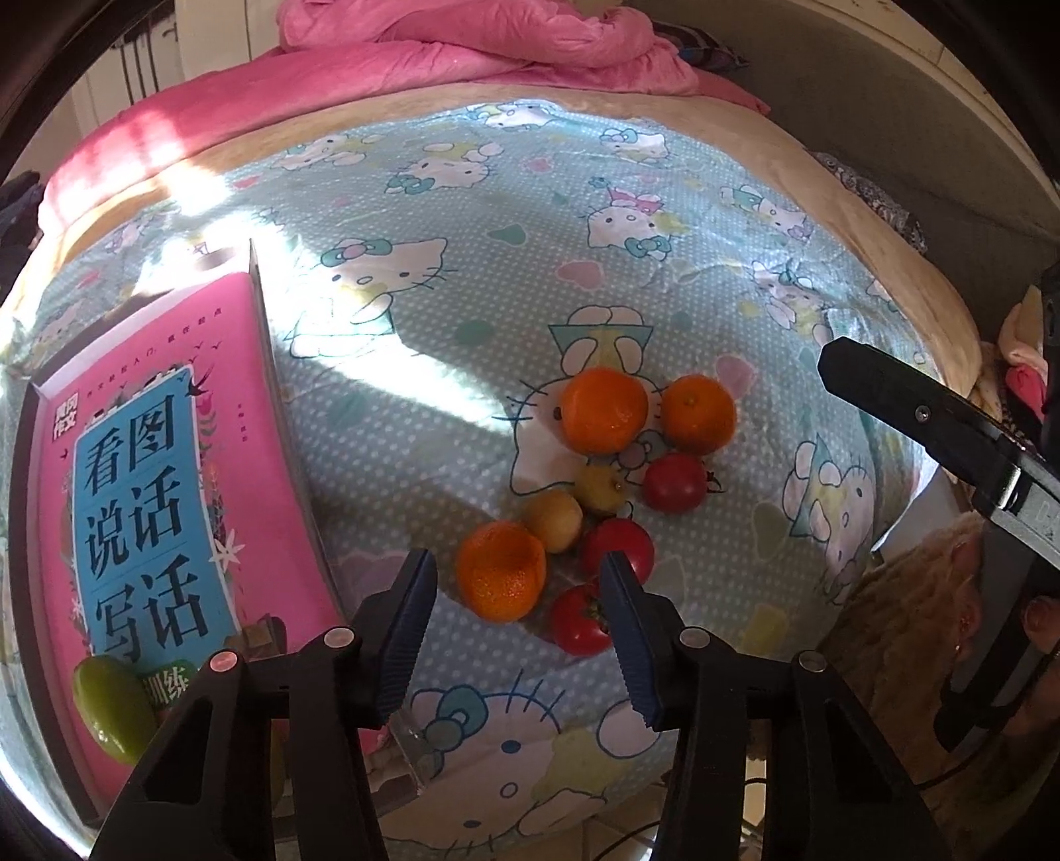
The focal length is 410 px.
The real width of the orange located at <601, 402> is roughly 40 millimeters.
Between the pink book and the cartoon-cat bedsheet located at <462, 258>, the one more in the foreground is the pink book.
